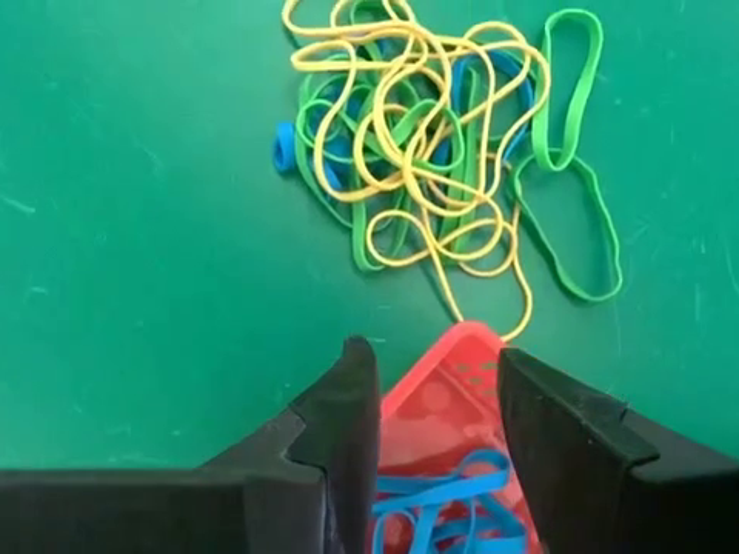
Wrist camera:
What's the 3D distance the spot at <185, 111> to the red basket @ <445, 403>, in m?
0.16 m

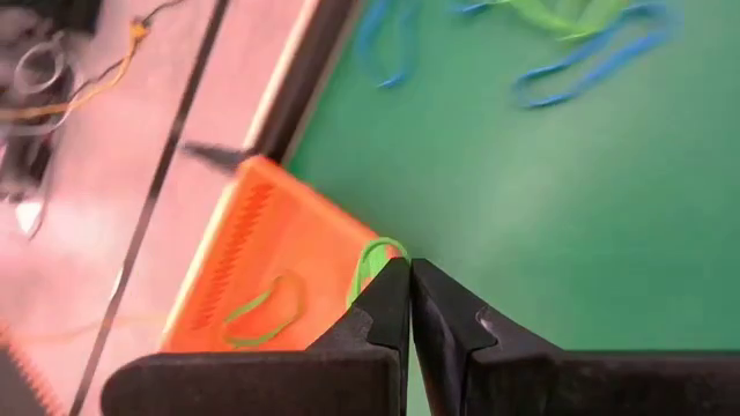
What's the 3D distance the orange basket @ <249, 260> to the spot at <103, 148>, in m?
2.09 m

